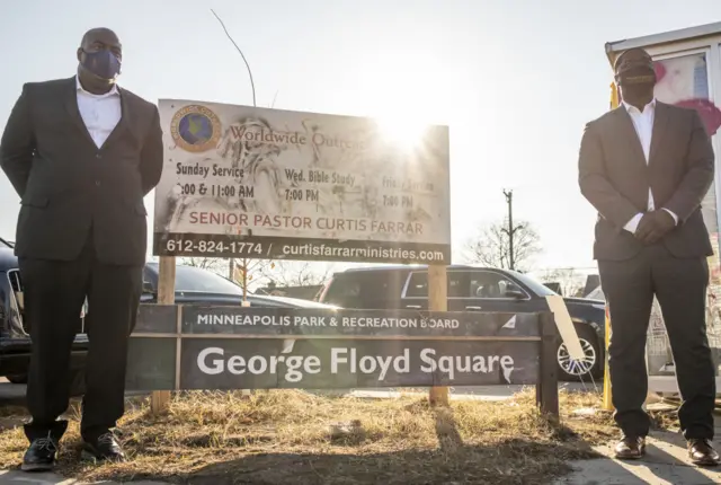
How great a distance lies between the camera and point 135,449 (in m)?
3.54

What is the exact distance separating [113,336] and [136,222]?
595 mm

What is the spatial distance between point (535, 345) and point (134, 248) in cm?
258

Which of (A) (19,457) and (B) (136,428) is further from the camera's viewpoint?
(B) (136,428)

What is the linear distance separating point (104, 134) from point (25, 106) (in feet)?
1.29

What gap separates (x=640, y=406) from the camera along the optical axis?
11.4 feet

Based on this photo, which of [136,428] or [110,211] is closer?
[110,211]

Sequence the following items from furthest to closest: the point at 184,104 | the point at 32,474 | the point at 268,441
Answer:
1. the point at 184,104
2. the point at 268,441
3. the point at 32,474

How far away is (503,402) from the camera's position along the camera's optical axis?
17.4 ft

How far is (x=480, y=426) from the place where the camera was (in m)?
4.16

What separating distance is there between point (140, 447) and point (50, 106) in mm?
1820

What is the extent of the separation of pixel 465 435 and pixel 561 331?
9.20 ft

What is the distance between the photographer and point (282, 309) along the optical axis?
414cm

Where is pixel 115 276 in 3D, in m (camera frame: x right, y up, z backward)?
(-1.23, -0.17, -3.38)

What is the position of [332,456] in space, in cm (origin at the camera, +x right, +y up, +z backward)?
(-14, -106, -334)

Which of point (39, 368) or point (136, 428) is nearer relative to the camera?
point (39, 368)

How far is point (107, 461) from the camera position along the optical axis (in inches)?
128

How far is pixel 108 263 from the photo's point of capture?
3311 mm

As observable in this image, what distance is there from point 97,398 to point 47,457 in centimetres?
35

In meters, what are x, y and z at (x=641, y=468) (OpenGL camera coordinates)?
(1.34, -1.07, -3.20)

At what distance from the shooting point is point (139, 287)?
356 centimetres

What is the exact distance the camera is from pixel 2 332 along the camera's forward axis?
213 inches

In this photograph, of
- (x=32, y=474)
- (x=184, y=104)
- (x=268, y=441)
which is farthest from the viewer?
(x=184, y=104)
